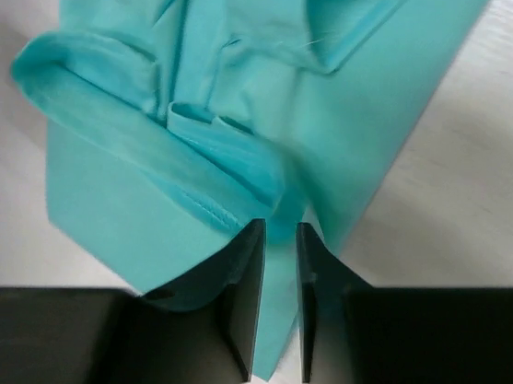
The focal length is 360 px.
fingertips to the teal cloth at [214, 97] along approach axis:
3.7 inches.
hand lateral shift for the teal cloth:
Left: 1.6 inches.
